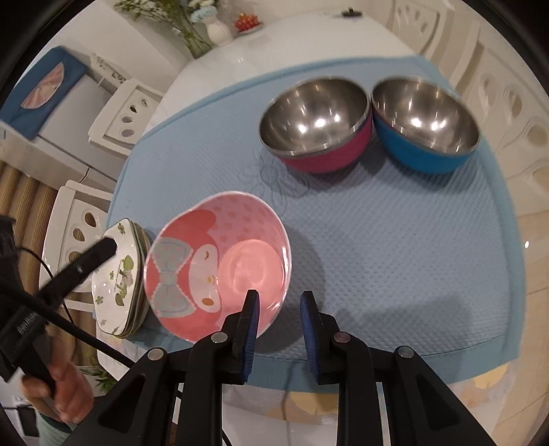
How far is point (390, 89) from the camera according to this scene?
0.513ft

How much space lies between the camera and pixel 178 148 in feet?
1.14

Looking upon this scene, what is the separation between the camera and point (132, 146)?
0.55 metres

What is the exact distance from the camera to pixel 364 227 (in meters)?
0.19

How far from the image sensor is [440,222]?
0.16m

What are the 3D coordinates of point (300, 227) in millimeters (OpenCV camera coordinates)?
(25, -15, 215)

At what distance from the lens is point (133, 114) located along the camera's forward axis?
1.779ft

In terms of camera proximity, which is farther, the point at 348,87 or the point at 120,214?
the point at 120,214

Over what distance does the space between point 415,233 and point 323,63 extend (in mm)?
332

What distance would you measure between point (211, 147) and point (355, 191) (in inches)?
9.29

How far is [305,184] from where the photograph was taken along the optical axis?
225 mm

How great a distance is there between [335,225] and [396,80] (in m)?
0.18

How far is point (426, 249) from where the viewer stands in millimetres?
160

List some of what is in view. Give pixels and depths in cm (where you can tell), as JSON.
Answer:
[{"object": "blue mat", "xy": [395, 257], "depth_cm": 17.1}, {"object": "red steel bowl", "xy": [316, 113], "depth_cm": 20.5}, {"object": "pink cartoon bowl", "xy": [220, 261]}, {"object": "blue steel bowl", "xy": [425, 117], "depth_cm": 15.8}]

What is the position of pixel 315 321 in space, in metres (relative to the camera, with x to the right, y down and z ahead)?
(0.018, 0.036, 0.091)

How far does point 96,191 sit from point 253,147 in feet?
1.80

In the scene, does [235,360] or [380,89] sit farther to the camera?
[380,89]

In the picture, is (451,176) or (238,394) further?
(238,394)
